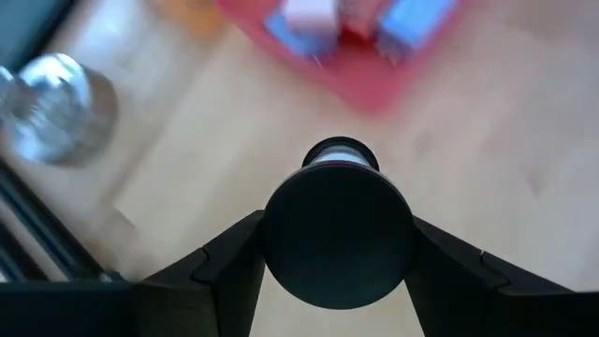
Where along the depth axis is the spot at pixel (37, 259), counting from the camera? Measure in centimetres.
Around 33.4 centimetres
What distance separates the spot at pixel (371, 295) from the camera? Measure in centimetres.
Around 8.9 centimetres
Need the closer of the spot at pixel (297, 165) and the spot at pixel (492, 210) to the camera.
The spot at pixel (492, 210)
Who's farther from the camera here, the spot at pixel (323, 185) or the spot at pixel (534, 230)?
The spot at pixel (534, 230)
